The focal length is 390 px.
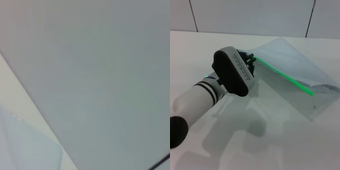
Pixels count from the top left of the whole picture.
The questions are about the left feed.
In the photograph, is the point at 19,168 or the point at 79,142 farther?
the point at 79,142

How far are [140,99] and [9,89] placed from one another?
17.6cm

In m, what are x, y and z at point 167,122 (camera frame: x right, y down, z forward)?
(0.090, 0.041, 0.424)

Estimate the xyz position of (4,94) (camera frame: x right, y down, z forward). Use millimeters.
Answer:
(-102, 12, 497)

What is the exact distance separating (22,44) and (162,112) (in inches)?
8.67

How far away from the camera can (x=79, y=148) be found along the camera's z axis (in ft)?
1.611

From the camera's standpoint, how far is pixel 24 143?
0.456m

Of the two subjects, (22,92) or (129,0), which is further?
(22,92)

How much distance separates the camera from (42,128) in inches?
19.74

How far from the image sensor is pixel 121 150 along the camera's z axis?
458 mm

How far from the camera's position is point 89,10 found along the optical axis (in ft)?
1.563

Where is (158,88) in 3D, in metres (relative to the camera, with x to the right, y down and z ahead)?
(0.081, 0.004, 0.428)

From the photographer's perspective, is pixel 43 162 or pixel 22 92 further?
pixel 22 92

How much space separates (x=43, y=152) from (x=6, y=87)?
0.336ft

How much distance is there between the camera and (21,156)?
0.437 meters

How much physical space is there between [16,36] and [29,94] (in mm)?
83

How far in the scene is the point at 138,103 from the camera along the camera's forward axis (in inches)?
17.43

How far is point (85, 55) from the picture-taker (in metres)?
0.481

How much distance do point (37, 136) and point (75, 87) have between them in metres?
0.077

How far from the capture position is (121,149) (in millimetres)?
457

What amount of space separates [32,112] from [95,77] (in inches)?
3.92
